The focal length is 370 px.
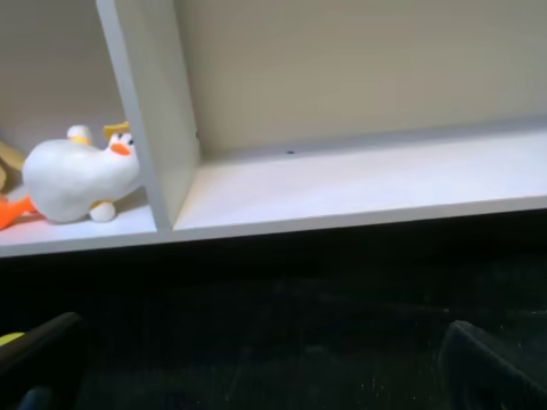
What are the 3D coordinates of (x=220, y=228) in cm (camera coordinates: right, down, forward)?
(-4.5, 2.0, 31.4)

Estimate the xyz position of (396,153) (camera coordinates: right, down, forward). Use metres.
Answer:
(0.136, -0.058, 0.420)

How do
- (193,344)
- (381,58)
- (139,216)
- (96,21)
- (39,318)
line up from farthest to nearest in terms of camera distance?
(381,58), (96,21), (39,318), (139,216), (193,344)

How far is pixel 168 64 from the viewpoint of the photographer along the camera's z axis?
1.164 feet

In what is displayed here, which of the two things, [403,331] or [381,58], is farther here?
[381,58]

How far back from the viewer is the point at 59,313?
370mm

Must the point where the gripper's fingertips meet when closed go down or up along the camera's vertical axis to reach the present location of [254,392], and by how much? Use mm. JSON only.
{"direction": "down", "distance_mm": 106}

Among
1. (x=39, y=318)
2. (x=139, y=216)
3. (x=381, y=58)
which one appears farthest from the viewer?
(x=381, y=58)

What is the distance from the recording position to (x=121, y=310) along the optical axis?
36.6 cm

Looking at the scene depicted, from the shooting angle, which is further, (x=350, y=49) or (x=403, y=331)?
(x=350, y=49)

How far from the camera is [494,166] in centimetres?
36.2

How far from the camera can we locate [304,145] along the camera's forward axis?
1.556 feet

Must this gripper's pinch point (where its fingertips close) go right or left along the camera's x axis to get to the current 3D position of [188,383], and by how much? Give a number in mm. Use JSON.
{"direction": "left", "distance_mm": 63}

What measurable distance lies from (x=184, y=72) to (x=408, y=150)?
0.872ft

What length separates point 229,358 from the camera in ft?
0.98

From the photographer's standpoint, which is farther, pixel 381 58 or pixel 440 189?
pixel 381 58

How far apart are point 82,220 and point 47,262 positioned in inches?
6.58

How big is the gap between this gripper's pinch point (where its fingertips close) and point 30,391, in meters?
0.05

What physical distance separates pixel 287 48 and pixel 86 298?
1.161ft

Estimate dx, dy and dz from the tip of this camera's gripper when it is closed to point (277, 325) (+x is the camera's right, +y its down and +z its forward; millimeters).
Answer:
(5, 74, 229)

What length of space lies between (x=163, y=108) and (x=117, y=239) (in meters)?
0.12

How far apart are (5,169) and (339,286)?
0.40 metres

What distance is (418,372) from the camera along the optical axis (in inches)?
10.69

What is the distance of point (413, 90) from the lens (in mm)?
455

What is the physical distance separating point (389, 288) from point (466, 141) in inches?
7.97

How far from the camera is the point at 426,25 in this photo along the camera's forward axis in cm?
42.3

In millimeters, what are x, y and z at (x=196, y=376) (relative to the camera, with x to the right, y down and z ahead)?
(-60, 134, 287)
